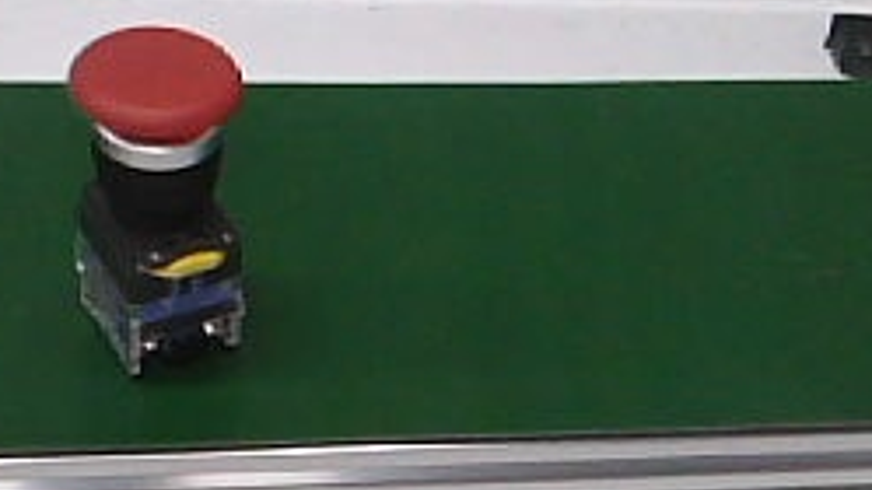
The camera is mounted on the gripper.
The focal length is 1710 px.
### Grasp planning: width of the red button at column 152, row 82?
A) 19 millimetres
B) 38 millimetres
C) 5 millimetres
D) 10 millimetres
B

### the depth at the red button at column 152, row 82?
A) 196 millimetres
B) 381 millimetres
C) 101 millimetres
B

